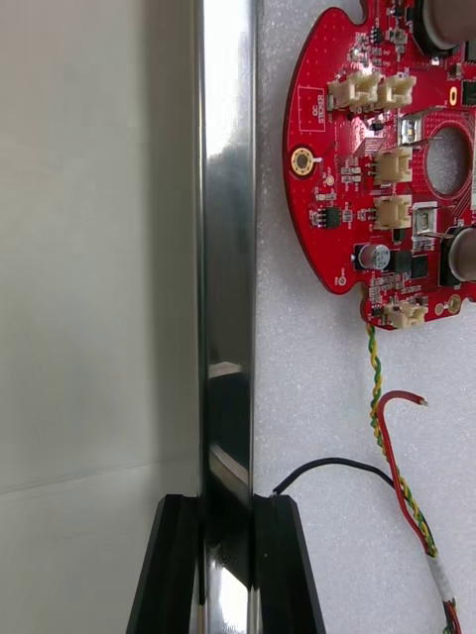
**How far into the scene is the spot at pixel <442, 581>, counting from the camera?**
17.7 centimeters

**The spot at pixel <310, 456> vs the spot at pixel <323, 243>: is the first one farther from the camera?**
yes

**camera to the spot at pixel <282, 224> distance pls**
12.3 centimeters

**How far is the spot at pixel <159, 62> from me, looking through this camera?**
10.1 centimeters

**The spot at pixel <140, 87> — depth?**
10.0 centimeters

